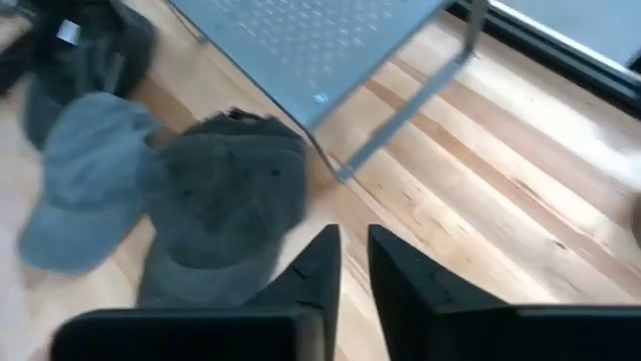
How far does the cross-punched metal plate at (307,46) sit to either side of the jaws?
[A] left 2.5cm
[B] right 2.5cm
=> A
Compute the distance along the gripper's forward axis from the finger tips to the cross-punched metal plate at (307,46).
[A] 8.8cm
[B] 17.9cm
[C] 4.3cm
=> B
